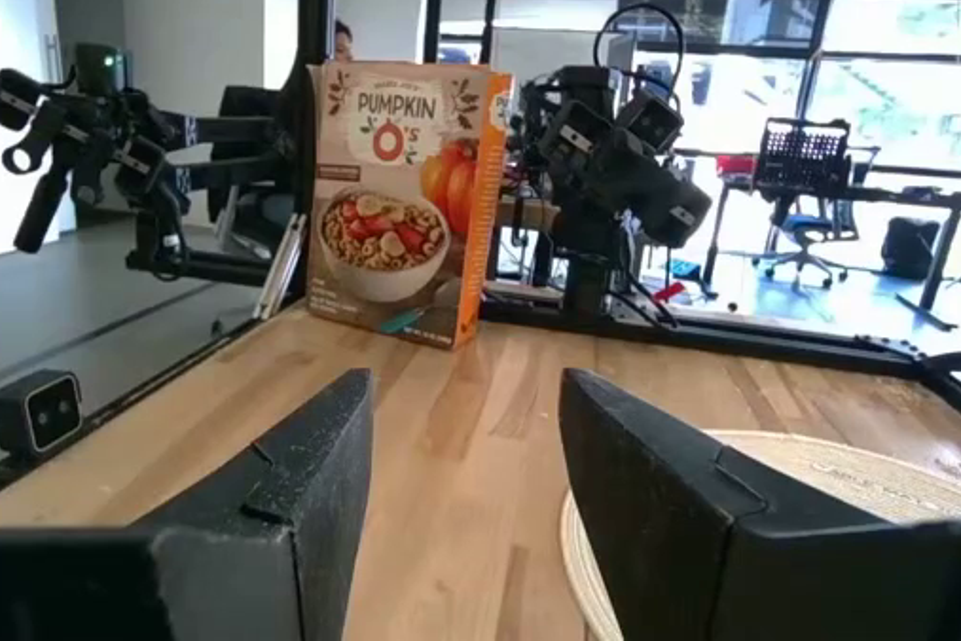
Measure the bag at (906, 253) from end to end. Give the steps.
True size ≈ 33.1 cm
Edge pixels: (901, 275), (915, 218)
Size in the image = √((915 − 901)² + (275 − 218)²) = 59 px
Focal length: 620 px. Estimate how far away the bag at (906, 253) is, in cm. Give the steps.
Depth = focal length × true size ÷ size in the image = 620 × 33.1 ÷ 59 = 347.8 cm
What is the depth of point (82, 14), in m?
3.860
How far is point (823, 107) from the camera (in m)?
3.719
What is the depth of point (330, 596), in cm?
7.5
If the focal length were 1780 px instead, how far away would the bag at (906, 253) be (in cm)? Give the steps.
Depth = focal length × true size ÷ size in the image = 1780 × 33.1 ÷ 59 = 998.6 cm
